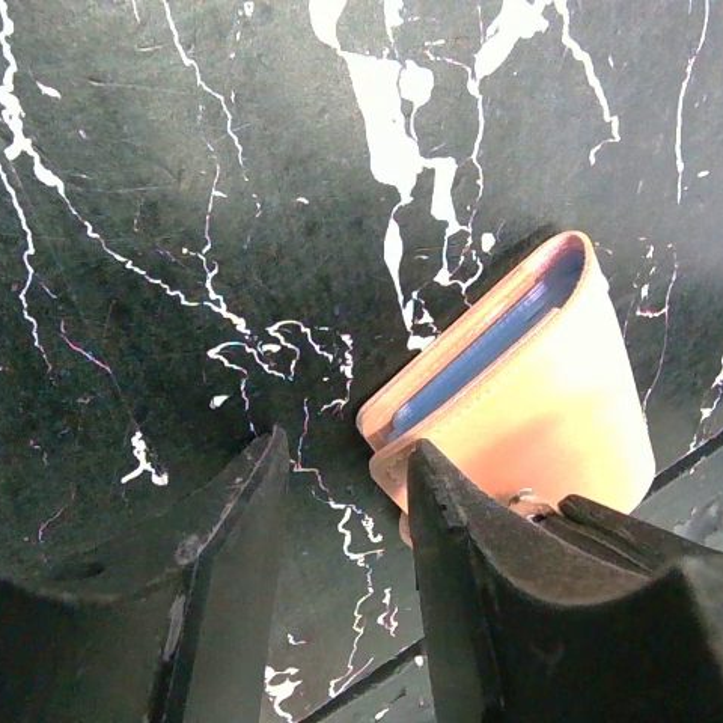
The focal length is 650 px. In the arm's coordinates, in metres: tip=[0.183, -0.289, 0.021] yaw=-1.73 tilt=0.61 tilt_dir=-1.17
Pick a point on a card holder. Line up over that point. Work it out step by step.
Card holder: at (515, 392)
Going straight down, the gripper lands at: (323, 426)
Gap right in the image ≈ 0.041 m
Gap up in the image ≈ 0.007 m
Image right, in the arm's axes = (cos(yaw), sin(yaw)) = (cos(-1.73), sin(-1.73)) = (-0.159, -0.987)
Image up, in the arm's axes = (-sin(yaw), cos(yaw)) = (0.987, -0.159)
Move = gap right * image right + gap up * image up = 0.041 * (-0.159, -0.987) + 0.007 * (0.987, -0.159) = (0.000, -0.042) m
Target = tip + move = (0.183, -0.289) + (0.000, -0.042) = (0.183, -0.331) m
Length of the move = sqrt(0.000^2 + (-0.042)^2) = 0.042 m
Lined up before the move (within 0.02 m)? 0.042 >= 0.02, so no
